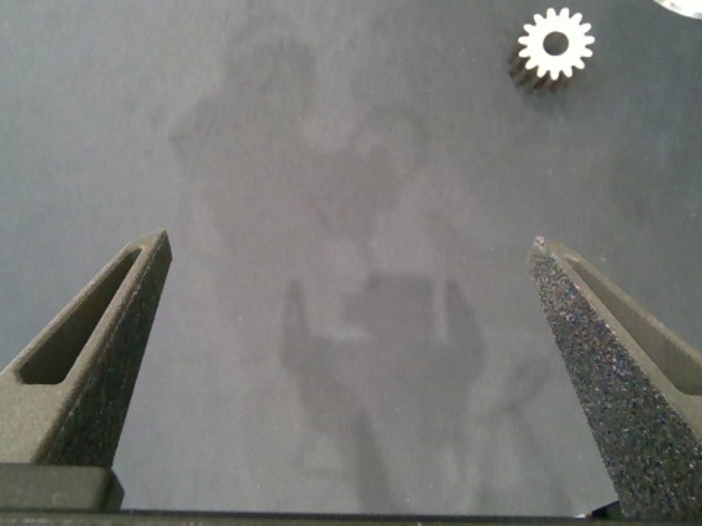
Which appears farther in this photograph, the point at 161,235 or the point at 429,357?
the point at 429,357

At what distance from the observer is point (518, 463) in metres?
0.32

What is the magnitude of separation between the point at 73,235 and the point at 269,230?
5.74 inches

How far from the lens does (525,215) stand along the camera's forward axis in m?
0.32

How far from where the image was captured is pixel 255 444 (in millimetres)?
326

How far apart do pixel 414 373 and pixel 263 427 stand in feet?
0.36

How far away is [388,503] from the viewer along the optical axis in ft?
1.06

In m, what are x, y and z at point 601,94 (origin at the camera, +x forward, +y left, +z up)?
(0.314, -0.158, 0.108)

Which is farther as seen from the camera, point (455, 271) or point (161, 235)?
point (455, 271)

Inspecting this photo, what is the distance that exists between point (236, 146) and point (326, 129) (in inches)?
2.52

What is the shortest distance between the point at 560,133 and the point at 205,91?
0.24 metres

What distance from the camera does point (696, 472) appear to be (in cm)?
7.4

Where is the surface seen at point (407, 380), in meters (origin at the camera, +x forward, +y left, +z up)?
(0.321, -0.037, -0.079)

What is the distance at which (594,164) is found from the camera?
0.32 meters

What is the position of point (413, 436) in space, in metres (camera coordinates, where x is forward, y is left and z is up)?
(0.321, -0.041, -0.116)

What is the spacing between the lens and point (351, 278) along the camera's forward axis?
32.2cm

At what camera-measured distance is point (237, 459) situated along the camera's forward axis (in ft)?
1.07

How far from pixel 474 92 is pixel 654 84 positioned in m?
0.11

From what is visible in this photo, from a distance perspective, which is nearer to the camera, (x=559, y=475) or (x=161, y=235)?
(x=161, y=235)

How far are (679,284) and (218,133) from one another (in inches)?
12.40

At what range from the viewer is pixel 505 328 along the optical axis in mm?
318
